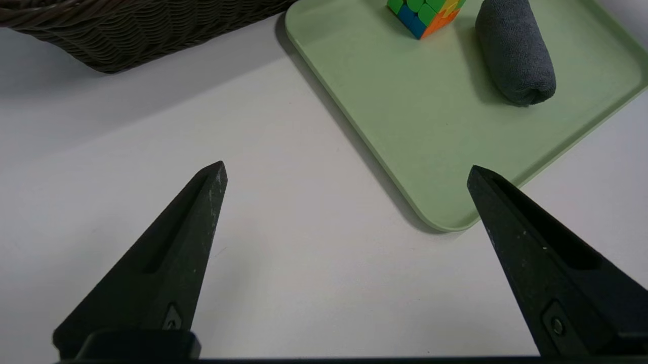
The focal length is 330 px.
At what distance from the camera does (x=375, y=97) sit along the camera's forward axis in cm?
31.2

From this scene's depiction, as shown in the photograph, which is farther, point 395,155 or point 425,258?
point 395,155

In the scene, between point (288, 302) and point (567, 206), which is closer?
point (288, 302)

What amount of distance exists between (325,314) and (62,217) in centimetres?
20.5

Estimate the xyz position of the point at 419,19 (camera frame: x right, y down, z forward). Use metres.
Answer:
(0.098, -0.168, 0.331)

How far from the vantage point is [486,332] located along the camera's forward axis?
0.835ft

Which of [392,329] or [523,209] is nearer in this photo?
[523,209]

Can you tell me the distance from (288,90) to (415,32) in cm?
15.4

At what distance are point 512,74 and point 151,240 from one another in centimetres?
33.9

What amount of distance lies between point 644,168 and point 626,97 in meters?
0.089

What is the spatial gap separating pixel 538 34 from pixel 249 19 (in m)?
0.283

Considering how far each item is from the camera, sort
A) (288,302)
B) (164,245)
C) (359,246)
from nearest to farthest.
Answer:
(164,245) → (288,302) → (359,246)

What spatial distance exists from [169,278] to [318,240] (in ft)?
0.616

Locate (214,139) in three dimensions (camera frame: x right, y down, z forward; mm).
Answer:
(-92, -38, 275)

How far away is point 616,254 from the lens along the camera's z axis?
297 millimetres

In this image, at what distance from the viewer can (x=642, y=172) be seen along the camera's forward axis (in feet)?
1.101

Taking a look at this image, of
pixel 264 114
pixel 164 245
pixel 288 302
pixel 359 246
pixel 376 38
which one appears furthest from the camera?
pixel 376 38

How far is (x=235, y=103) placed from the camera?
0.290 m

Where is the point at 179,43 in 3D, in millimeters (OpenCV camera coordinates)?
(-127, -124, 286)

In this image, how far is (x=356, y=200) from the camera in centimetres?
27.6

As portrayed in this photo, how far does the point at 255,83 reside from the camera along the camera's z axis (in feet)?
0.986

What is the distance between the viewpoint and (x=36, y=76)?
26.9 centimetres

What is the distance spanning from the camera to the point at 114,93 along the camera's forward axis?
10.83 inches
